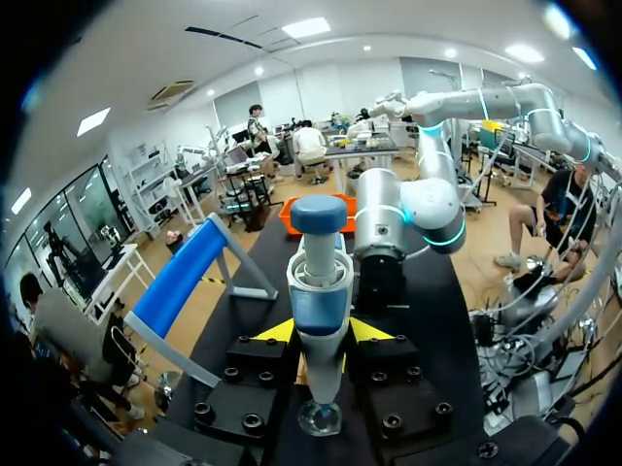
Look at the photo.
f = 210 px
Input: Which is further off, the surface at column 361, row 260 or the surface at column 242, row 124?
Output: I'd go with the surface at column 242, row 124.
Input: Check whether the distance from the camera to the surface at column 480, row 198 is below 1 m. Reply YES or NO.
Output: NO
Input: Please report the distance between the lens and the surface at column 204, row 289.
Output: Estimated at 1.73 m.
